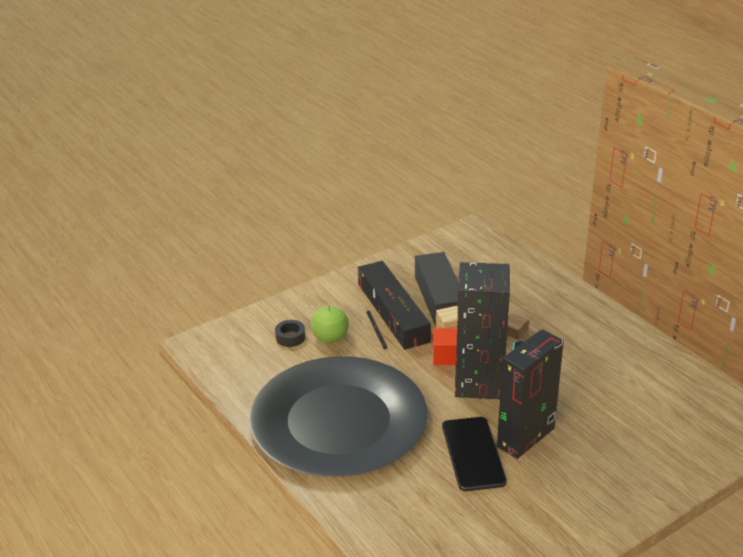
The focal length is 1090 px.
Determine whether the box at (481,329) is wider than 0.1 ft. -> Yes
